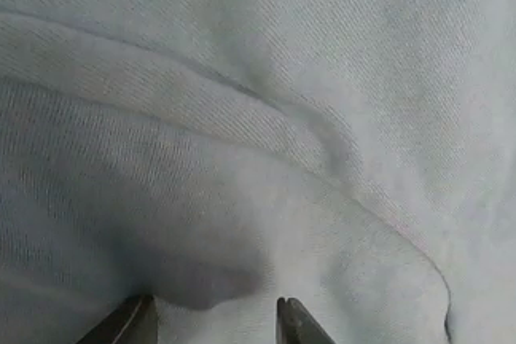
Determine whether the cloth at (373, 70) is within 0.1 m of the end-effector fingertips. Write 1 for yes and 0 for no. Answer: 1
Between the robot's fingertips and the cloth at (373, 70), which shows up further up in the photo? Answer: the cloth at (373, 70)
